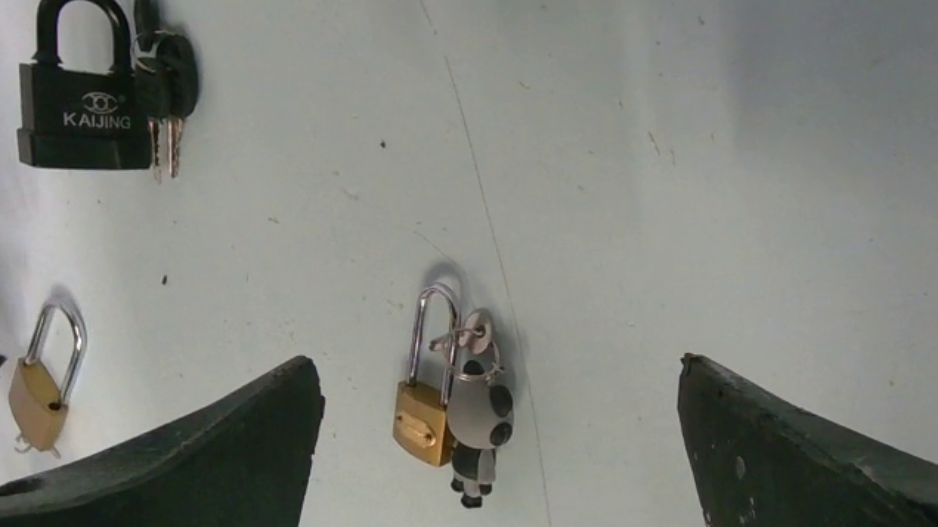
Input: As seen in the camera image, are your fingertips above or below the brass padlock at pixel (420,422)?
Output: Above.
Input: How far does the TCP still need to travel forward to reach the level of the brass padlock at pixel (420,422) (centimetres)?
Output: 4.1
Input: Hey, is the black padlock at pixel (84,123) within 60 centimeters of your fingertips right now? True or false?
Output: True.
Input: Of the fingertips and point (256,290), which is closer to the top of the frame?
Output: Point (256,290).
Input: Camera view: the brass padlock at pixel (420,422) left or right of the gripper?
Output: left
